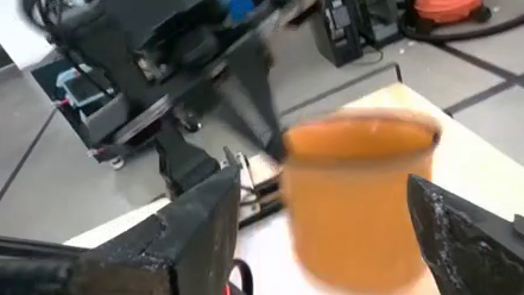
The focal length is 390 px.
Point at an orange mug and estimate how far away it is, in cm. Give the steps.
Location: (376, 139)
Edge pixels: (349, 294), (365, 109)
Apparent size = √((365 − 349)² + (294 − 109)²) = 186 px
True size ≈ 13.0 cm
Depth = focal length × true size / apparent size = 390 × 13.0 / 186 = 27.3 cm
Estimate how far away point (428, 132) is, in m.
0.248
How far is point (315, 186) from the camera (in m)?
0.236
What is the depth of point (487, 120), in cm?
189.4
